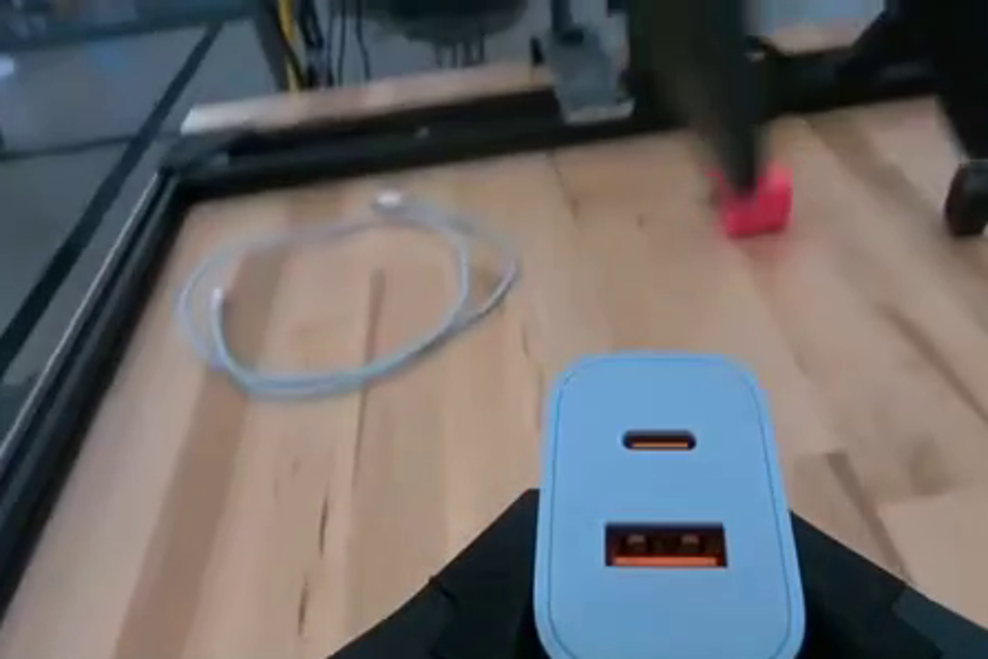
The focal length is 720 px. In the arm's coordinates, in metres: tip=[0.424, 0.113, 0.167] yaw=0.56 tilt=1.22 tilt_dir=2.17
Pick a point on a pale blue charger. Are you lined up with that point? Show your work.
Pale blue charger: at (664, 520)
Where the gripper would land if it went straight down: (653, 531)
Gap right in the picture ≈ 0.001 m
Gap up in the picture ≈ -0.019 m
Picture right, in the arm's axes = (cos(yaw), sin(yaw)) = (cos(0.56), sin(0.56)) = (0.847, 0.531)
Picture up, in the arm's axes = (-sin(yaw), cos(yaw)) = (-0.531, 0.847)
Move = gap right * picture right + gap up * picture up = 0.001 * (0.847, 0.531) + (-0.019) * (-0.531, 0.847) = (0.011, -0.016) m
Target = tip + move = (0.424, 0.113) + (0.011, -0.016) = (0.435, 0.097) m
Length of the move = sqrt(0.011^2 + (-0.016)^2) = 0.019 m
Lined up (within 0.02 m)? 0.019 < 0.02, so yes
